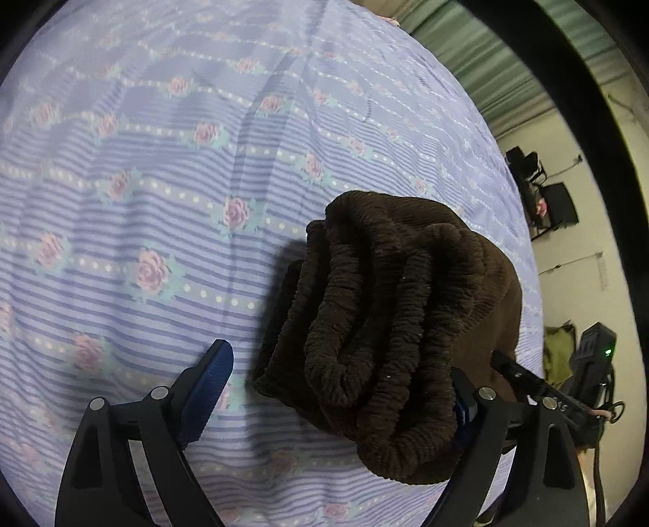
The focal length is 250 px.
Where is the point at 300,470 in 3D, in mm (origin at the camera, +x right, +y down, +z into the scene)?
(-13, 130, 128)

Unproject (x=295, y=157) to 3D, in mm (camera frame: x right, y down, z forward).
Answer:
(-19, -90, 178)

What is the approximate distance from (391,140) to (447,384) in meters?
0.27

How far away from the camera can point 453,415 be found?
0.07 meters

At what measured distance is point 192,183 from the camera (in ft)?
0.45

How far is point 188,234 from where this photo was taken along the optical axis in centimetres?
13.1

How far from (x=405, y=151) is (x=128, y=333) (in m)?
0.32

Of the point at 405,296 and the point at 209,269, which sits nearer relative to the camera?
the point at 405,296

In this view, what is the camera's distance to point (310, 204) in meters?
0.17

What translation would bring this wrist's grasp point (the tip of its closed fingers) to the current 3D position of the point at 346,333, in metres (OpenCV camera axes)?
(0.011, -0.010, -0.030)

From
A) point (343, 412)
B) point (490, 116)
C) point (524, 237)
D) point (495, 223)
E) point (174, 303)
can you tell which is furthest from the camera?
point (490, 116)

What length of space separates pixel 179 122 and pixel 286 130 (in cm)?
8.8

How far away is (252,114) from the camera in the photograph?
169 millimetres

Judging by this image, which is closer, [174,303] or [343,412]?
[343,412]

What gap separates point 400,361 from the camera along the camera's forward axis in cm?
8.3

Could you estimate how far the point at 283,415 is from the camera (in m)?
0.13

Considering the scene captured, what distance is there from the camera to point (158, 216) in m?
0.12

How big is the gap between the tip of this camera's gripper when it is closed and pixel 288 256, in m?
0.06

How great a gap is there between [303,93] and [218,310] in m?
0.22

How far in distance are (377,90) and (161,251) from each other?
1.107 feet

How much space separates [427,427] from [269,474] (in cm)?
11.2

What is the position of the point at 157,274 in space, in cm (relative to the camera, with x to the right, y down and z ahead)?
(-9.1, 0.0, 11.9)

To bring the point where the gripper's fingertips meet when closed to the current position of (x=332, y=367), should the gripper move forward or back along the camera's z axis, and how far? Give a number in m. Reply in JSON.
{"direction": "back", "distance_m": 0.041}

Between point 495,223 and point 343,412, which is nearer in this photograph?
point 343,412

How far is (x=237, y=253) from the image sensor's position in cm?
14.3

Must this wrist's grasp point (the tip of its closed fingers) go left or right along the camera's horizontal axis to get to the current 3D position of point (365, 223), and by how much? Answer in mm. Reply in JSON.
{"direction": "right", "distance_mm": 21}

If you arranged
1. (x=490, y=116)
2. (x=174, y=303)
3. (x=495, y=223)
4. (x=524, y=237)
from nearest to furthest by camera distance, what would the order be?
(x=174, y=303), (x=495, y=223), (x=524, y=237), (x=490, y=116)
